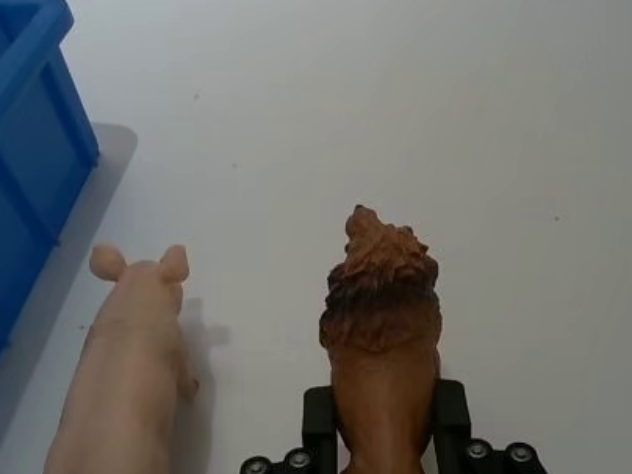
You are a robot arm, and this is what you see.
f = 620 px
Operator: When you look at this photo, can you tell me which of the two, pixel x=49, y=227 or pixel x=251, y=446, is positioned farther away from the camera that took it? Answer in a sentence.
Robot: Pixel x=49, y=227 is more distant.
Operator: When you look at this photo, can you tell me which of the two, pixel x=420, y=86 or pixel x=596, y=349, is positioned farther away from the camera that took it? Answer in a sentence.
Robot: Pixel x=420, y=86 is more distant.
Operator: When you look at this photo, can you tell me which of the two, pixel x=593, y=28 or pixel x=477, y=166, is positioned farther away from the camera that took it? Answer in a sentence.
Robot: Pixel x=593, y=28 is more distant.
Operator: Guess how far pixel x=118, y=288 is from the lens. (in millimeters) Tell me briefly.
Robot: Close to 191 millimetres.
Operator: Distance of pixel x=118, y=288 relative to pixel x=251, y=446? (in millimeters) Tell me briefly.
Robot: Looks like 66 millimetres.
